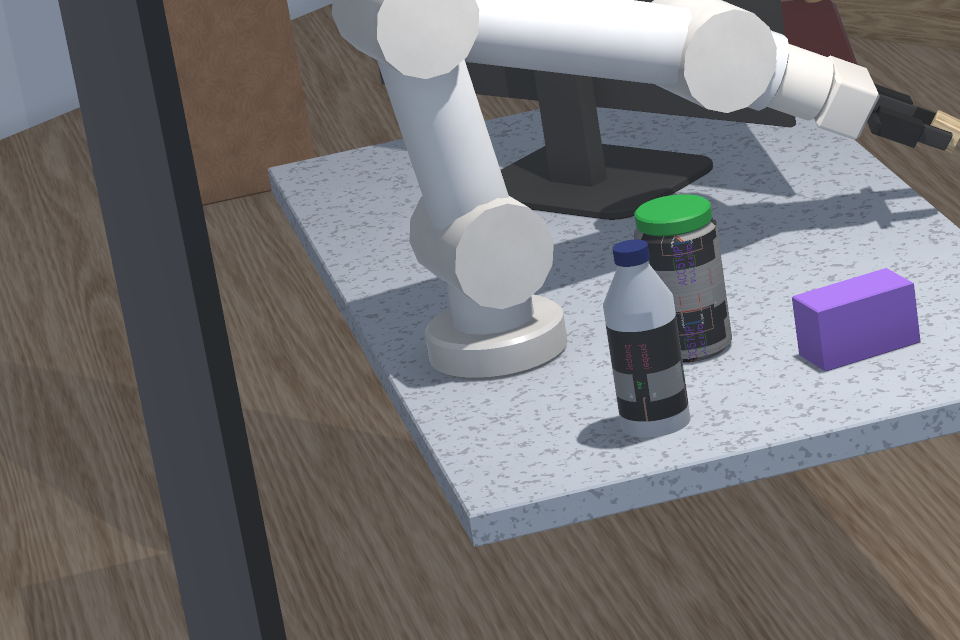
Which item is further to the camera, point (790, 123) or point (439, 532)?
point (439, 532)

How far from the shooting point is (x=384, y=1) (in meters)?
2.904

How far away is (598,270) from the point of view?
10.723 ft

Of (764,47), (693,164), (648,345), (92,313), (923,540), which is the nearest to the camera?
(648,345)

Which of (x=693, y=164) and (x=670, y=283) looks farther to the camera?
(x=693, y=164)

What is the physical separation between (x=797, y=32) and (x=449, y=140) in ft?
6.738

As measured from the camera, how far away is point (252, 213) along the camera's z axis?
236.76 inches

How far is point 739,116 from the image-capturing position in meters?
3.341

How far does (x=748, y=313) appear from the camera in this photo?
3104 mm

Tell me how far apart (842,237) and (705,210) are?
311 mm

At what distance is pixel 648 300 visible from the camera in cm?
283.5

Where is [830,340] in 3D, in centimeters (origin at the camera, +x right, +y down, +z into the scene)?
(30.6, 1.8, 294.0)

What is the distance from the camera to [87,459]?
199.36 inches

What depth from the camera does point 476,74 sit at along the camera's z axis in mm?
3552

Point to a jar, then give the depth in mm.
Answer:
[688, 269], 2978 mm

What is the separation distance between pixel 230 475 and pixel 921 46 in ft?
12.496

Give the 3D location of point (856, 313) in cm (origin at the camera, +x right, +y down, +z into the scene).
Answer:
(32.9, -0.6, 294.3)

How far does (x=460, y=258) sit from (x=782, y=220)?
44.9cm

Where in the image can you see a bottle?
(644, 346)
